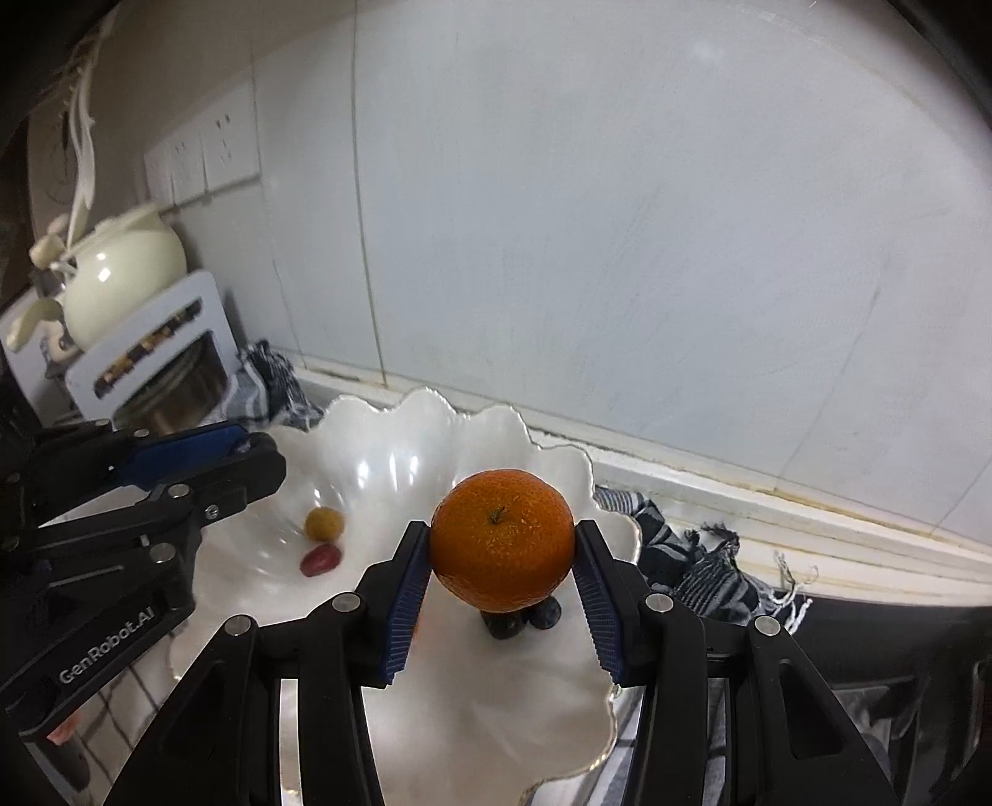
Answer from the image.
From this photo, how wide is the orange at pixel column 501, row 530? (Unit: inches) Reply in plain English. The width across the orange at pixel column 501, row 530 works out to 1.7 in.
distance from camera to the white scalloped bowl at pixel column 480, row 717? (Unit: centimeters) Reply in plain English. Measured from the camera, the white scalloped bowl at pixel column 480, row 717 is 17.1 cm away.
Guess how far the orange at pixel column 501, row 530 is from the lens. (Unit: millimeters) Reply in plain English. From the lens, the orange at pixel column 501, row 530 is about 102 mm away.
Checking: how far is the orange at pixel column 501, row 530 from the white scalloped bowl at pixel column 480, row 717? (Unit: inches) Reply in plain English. The distance separating the orange at pixel column 501, row 530 and the white scalloped bowl at pixel column 480, row 717 is roughly 6.1 in.
